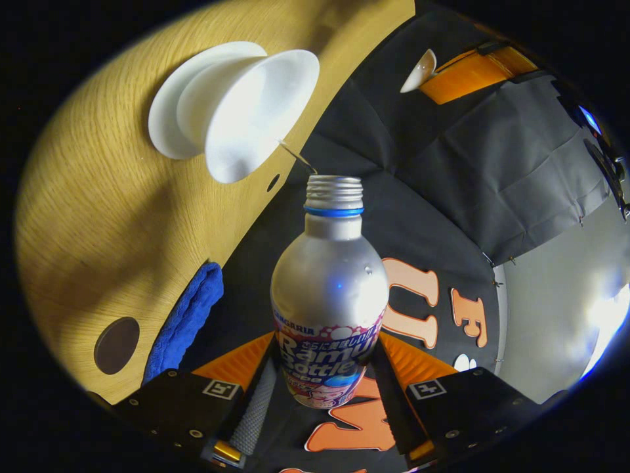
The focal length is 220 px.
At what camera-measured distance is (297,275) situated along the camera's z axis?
0.089 meters

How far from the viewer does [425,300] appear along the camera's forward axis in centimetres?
57.9

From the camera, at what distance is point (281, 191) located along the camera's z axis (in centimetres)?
62.5

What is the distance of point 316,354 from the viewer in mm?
90

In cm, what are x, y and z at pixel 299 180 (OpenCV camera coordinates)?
(-5.0, -20.2, 65.0)

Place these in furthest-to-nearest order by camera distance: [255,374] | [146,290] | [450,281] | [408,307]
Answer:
1. [450,281]
2. [408,307]
3. [146,290]
4. [255,374]

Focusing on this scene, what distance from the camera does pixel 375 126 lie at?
0.670m

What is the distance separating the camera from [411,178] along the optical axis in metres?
0.743

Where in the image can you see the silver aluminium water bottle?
[328, 289]

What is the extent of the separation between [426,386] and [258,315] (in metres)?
0.421

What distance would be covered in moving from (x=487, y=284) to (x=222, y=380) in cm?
131.8

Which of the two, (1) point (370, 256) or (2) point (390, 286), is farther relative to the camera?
(2) point (390, 286)

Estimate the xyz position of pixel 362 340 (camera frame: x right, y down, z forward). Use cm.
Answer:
(2.3, 5.8, 9.1)

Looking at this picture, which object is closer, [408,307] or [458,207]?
[408,307]

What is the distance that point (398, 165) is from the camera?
0.720 m

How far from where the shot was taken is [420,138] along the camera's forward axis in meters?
0.676

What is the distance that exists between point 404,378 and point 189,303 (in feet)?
1.019

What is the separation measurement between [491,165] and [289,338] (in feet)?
3.594
